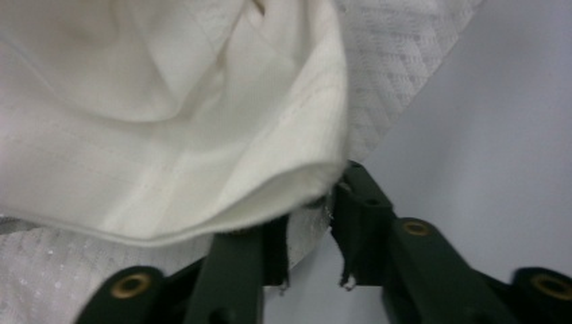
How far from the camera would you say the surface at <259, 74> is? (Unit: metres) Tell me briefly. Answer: From the lens, the surface at <259, 74> is about 0.108 metres away.
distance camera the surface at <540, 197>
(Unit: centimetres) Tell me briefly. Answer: The camera sees the surface at <540, 197> at a depth of 12.4 centimetres.
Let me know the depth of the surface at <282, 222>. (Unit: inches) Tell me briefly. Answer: Relative to the camera, the surface at <282, 222> sits at a depth of 3.1 inches.
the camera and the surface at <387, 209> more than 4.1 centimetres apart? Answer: yes
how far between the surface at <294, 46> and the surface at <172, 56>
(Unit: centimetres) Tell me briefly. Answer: Going straight from the surface at <294, 46> to the surface at <172, 56> covers 4.9 centimetres.
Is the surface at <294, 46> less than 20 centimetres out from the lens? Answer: yes
